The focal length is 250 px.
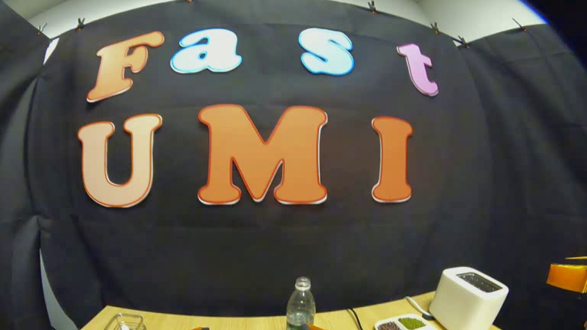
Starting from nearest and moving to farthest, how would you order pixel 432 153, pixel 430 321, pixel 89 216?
pixel 430 321
pixel 89 216
pixel 432 153

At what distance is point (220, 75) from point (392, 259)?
82.3 centimetres

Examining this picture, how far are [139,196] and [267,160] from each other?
0.39 m

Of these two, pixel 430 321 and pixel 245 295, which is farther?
pixel 245 295

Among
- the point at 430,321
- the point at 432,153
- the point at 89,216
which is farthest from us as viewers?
the point at 432,153

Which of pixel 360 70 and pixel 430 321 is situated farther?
pixel 360 70

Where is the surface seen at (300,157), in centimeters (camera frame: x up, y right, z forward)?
(2.3, 1.8, 66.5)

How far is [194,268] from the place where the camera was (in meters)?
0.61

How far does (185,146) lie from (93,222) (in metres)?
0.42

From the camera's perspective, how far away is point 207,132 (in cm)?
63.8

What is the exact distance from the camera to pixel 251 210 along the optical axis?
634mm

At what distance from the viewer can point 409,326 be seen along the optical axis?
43.1 centimetres

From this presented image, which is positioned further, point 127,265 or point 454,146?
point 454,146

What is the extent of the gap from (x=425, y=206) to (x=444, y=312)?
38.5 cm

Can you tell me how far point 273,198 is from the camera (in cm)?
64.4

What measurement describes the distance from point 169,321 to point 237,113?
68.0 cm

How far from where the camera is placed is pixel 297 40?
0.71 meters

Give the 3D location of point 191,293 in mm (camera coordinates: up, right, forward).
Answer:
(-438, -302, 600)

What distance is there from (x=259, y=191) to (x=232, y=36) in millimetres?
565

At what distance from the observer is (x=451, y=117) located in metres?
0.78

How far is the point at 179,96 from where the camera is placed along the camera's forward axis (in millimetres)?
637

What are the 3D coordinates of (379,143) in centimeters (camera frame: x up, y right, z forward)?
(7.8, 25.7, 70.7)

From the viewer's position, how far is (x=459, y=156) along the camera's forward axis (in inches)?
29.96
